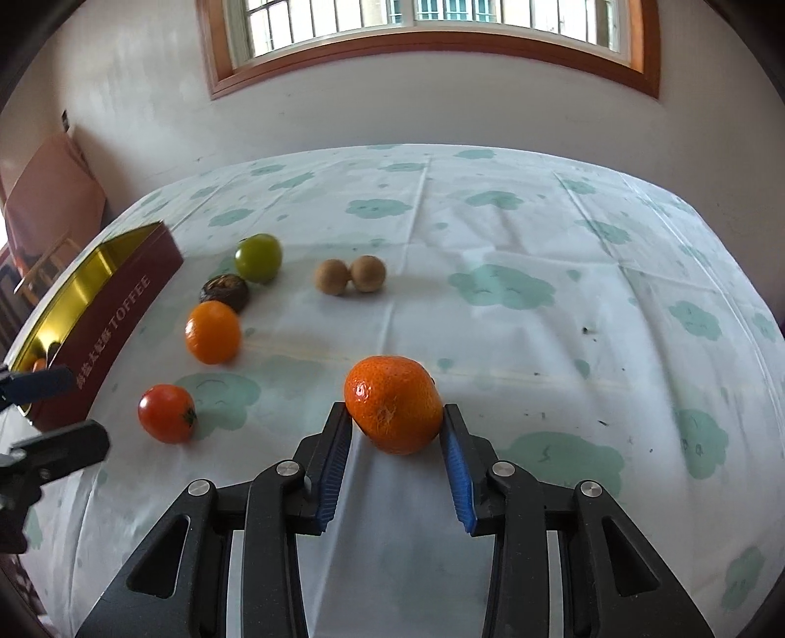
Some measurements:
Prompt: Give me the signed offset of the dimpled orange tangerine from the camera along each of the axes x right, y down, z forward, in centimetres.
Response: (0.0, 2.3, 9.5)

